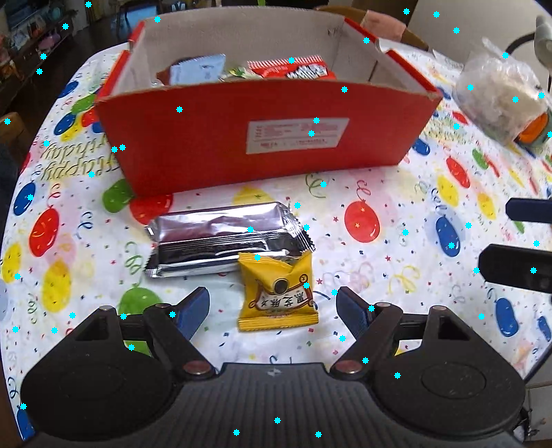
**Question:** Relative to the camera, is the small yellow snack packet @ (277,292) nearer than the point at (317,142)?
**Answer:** yes

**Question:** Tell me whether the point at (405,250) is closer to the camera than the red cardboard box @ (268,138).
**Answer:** no

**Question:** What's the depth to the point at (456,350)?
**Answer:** ~5.6 cm

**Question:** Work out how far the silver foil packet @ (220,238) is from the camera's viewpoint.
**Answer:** ~18.3 cm

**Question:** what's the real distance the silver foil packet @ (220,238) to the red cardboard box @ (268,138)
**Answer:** ~8.2 cm

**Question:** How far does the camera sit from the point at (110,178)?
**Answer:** ~21.7 cm

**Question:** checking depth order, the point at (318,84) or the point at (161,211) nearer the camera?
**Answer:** the point at (318,84)

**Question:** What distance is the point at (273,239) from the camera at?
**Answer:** ~18.8 cm

